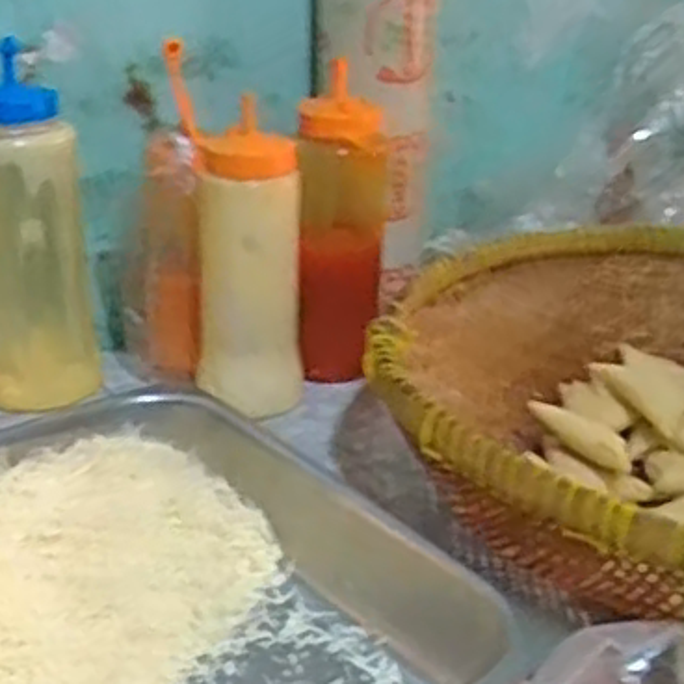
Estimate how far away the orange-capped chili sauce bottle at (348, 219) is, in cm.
80.4
